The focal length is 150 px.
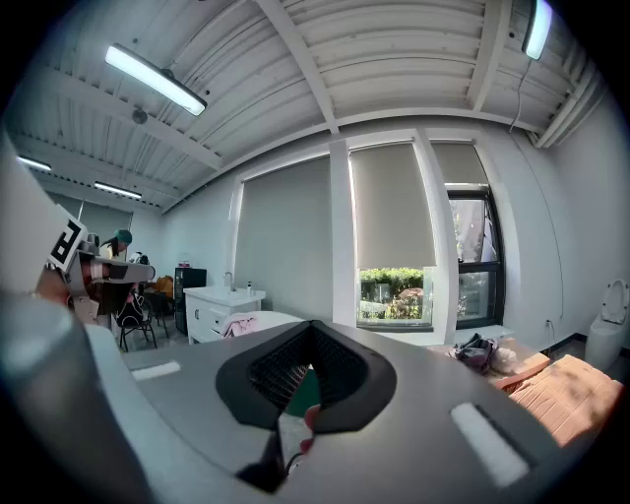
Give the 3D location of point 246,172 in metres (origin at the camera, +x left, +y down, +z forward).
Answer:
(1.052, -1.231, 2.083)

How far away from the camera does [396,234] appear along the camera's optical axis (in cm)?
135.5

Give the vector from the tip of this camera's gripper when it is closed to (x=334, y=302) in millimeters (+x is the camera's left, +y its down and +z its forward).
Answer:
(-203, 436, 1240)

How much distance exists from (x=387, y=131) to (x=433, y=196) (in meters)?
0.876

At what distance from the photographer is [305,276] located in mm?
1661

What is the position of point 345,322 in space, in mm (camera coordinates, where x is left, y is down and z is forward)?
(-293, 664, 1286)

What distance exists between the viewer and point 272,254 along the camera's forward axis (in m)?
1.863

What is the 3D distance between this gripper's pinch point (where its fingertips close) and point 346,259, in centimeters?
128.8

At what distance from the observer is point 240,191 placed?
223.7 centimetres

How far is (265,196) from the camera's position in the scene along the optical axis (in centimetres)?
204.1

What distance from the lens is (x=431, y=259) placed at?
3.947 ft

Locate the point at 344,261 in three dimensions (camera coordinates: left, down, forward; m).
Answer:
(-0.285, 0.099, 1.360)

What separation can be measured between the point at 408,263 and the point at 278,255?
1.453 meters

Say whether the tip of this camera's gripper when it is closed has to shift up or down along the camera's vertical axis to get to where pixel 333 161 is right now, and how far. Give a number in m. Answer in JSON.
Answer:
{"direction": "up", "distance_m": 1.054}

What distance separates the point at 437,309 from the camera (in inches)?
44.77

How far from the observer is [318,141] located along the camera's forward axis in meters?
1.607

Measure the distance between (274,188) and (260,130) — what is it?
0.837 metres

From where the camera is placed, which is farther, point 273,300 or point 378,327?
point 273,300

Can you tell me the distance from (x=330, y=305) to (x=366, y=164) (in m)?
1.635

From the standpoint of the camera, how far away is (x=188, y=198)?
290.0 centimetres

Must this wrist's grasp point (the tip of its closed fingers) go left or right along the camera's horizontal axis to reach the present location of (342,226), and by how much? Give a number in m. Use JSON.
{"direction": "right", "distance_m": 0.283}

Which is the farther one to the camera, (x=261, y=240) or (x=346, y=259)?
(x=261, y=240)

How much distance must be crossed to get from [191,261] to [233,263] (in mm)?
1070

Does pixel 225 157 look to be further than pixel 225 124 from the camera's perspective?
Yes

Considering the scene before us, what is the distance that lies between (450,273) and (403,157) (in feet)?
4.335

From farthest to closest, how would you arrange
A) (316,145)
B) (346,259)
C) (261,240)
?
1. (261,240)
2. (316,145)
3. (346,259)

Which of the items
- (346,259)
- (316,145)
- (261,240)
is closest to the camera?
(346,259)
